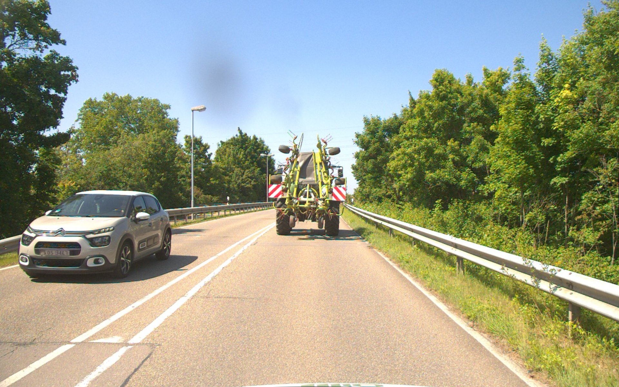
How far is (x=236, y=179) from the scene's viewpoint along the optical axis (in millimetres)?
71008

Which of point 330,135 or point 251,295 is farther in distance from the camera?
point 330,135

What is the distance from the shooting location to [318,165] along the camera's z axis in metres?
17.1

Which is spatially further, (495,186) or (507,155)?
(495,186)

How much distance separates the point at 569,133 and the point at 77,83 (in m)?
17.5

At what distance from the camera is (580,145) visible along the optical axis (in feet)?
48.9

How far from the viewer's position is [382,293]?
7907mm

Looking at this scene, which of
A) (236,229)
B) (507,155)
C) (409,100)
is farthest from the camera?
(409,100)

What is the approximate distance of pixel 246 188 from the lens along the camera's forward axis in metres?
75.9

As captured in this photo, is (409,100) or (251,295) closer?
(251,295)

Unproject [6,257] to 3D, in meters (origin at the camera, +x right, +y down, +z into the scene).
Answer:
(-6.56, 1.36, 11.08)

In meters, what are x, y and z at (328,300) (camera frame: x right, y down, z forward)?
(0.19, 1.48, 7.34)

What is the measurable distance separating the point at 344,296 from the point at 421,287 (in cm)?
150

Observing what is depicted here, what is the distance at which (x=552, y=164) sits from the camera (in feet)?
67.0

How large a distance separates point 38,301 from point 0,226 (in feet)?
48.6

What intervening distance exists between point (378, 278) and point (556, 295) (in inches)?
154

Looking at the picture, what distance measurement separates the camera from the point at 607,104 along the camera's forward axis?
13156 millimetres

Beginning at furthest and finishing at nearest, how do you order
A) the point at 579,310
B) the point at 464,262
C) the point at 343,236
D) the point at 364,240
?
the point at 343,236 → the point at 364,240 → the point at 464,262 → the point at 579,310

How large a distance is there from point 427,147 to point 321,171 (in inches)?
471

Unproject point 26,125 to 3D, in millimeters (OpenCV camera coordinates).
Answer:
(-11594, -2490, 20987)

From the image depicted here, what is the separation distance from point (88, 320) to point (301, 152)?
10975mm

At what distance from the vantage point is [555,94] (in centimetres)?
1846

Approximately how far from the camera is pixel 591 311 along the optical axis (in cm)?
538
